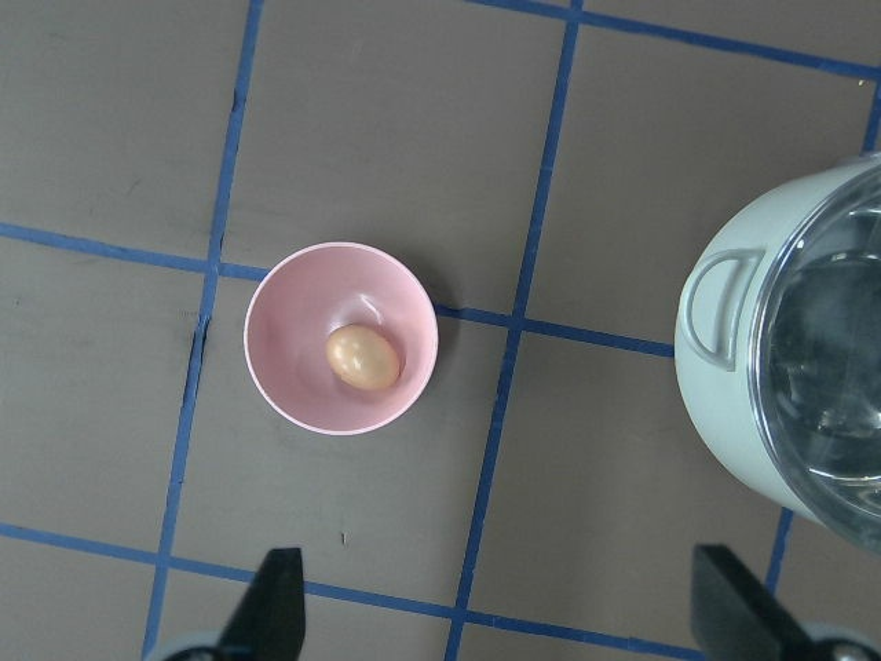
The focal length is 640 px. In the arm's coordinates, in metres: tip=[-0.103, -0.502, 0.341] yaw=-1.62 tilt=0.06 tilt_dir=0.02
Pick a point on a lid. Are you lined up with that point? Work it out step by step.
Lid: pixel (815, 347)
Going straight down, the gripper lands at: (462, 386)
Gap right in the picture ~ 0.252 m
Gap up in the picture ~ 0.030 m
Picture right, in the arm's axes = (cos(yaw), sin(yaw)) = (cos(-1.62), sin(-1.62)) = (-0.049, -0.999)
Picture up, in the arm's axes = (-sin(yaw), cos(yaw)) = (0.999, -0.049)
Move = gap right * picture right + gap up * picture up = 0.252 * (-0.049, -0.999) + 0.030 * (0.999, -0.049) = (0.018, -0.253) m
Goal = tip + move = (-0.103, -0.502) + (0.018, -0.253) = (-0.085, -0.755) m
Length of the move = sqrt(0.018**2 + (-0.253)**2) = 0.254 m
Lined up (within 0.02 m)? 0.254 >= 0.02, so no
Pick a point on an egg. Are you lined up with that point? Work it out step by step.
Egg: pixel (362, 357)
Going straight down, the gripper lands at: (462, 386)
Gap right in the picture ~ -0.072 m
Gap up in the picture ~ 0.027 m
Picture right, in the arm's axes = (cos(yaw), sin(yaw)) = (cos(-1.62), sin(-1.62)) = (-0.049, -0.999)
Picture up, in the arm's axes = (-sin(yaw), cos(yaw)) = (0.999, -0.049)
Move = gap right * picture right + gap up * picture up = -0.072 * (-0.049, -0.999) + 0.027 * (0.999, -0.049) = (0.031, 0.071) m
Goal = tip + move = (-0.103, -0.502) + (0.031, 0.071) = (-0.072, -0.431) m
Length of the move = sqrt(0.031**2 + 0.071**2) = 0.077 m
Lined up (within 0.02 m)? 0.077 >= 0.02, so no
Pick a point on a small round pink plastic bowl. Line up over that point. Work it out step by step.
Small round pink plastic bowl: pixel (332, 285)
Going straight down, the gripper lands at: (462, 386)
Gap right in the picture ~ -0.098 m
Gap up in the picture ~ 0.080 m
Picture right, in the arm's axes = (cos(yaw), sin(yaw)) = (cos(-1.62), sin(-1.62)) = (-0.049, -0.999)
Picture up, in the arm's axes = (-sin(yaw), cos(yaw)) = (0.999, -0.049)
Move = gap right * picture right + gap up * picture up = -0.098 * (-0.049, -0.999) + 0.080 * (0.999, -0.049) = (0.085, 0.094) m
Goal = tip + move = (-0.103, -0.502) + (0.085, 0.094) = (-0.018, -0.408) m
Length of the move = sqrt(0.085**2 + 0.094**2) = 0.127 m
Lined up already (within 0.02 m)? 0.127 >= 0.02, so no
